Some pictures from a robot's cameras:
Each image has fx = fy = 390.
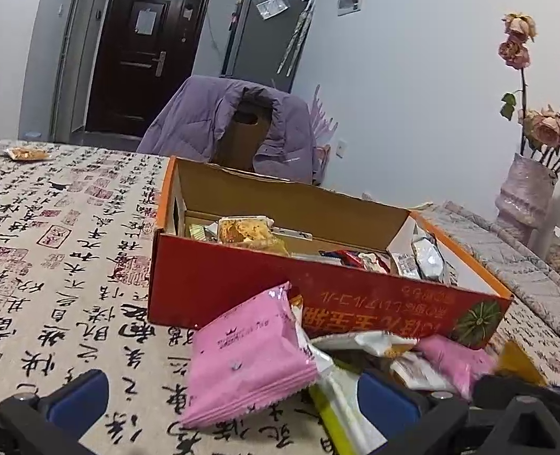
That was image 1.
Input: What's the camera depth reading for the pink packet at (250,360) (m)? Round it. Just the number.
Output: 0.2
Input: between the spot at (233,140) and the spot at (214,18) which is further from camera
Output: spot at (214,18)
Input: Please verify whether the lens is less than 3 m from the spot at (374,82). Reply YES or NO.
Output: YES
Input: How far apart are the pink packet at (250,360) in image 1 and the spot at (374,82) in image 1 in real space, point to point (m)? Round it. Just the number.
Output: 1.9
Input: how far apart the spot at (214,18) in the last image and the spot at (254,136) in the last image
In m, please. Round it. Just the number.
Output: 3.7
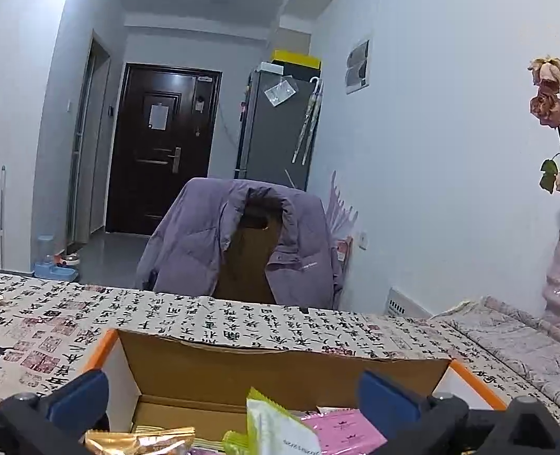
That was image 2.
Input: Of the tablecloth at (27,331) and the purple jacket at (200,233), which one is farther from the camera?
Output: purple jacket
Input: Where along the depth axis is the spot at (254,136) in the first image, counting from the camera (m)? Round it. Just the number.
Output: 1.3
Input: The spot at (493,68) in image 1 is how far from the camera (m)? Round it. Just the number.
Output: 1.1
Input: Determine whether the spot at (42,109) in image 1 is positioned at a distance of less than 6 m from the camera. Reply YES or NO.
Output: YES
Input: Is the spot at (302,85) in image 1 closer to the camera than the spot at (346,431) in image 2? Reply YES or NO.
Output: NO
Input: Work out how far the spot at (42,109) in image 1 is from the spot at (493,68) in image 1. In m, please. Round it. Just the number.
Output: 3.1
